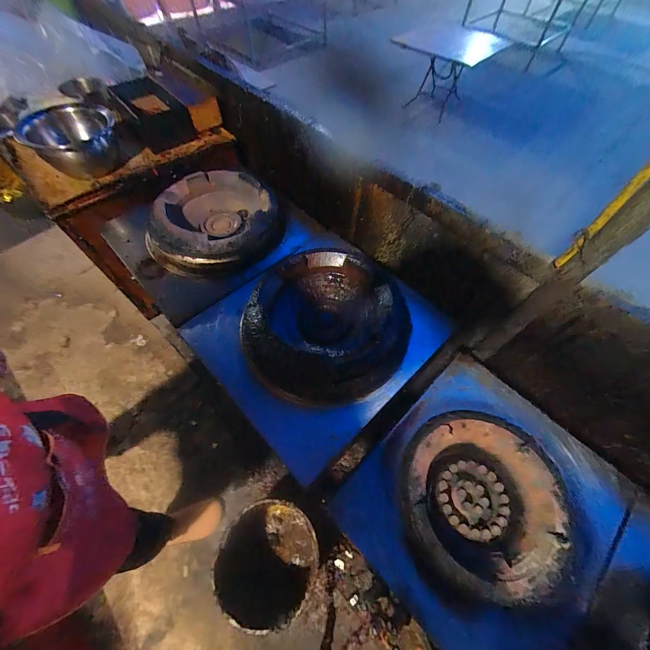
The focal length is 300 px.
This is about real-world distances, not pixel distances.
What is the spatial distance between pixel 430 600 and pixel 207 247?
899 mm

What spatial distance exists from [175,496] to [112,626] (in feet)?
1.305

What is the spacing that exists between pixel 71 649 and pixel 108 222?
1.390 meters

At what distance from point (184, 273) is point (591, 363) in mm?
1055

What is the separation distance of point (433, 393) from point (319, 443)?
31.0cm

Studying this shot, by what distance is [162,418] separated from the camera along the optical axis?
1337 mm

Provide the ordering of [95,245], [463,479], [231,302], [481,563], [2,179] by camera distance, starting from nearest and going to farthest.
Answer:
1. [481,563]
2. [463,479]
3. [231,302]
4. [95,245]
5. [2,179]

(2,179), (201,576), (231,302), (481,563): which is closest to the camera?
(481,563)

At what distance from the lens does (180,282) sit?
84.0 cm

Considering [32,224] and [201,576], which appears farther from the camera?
[32,224]

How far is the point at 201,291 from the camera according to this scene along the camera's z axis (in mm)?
842

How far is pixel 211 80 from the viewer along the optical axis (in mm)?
921

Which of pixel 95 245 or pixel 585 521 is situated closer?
pixel 585 521

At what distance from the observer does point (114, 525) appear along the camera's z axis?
61.6 centimetres

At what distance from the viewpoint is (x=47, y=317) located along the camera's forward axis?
1568mm

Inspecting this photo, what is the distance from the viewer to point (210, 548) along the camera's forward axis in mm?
1117

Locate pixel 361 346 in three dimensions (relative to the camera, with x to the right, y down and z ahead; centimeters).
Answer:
(8.3, 5.0, 68.0)

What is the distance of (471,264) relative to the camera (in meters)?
0.800

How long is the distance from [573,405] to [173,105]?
151.3cm

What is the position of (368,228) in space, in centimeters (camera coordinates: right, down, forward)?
(14.8, -32.7, 101.2)

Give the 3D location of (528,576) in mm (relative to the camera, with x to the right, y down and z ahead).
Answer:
(377, 466, 552)

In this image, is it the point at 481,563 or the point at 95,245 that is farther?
the point at 95,245

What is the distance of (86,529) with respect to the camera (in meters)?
0.526
